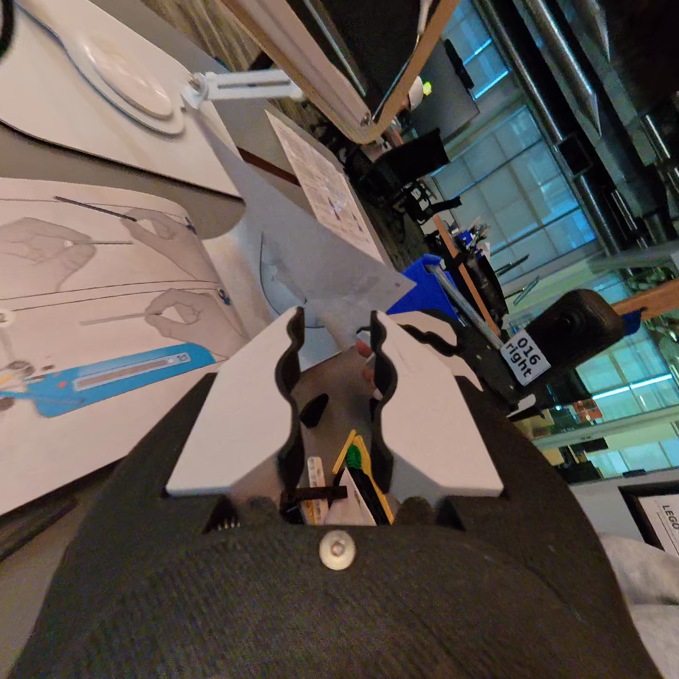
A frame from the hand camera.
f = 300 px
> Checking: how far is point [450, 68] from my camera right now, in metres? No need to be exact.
5.04 metres.
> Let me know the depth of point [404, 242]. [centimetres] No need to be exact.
465 centimetres.
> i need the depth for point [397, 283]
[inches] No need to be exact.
6 inches.
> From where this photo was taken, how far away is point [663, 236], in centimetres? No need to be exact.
390 centimetres.
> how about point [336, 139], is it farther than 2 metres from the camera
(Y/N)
Y.
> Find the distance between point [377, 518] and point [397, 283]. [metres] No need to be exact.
0.21 metres.
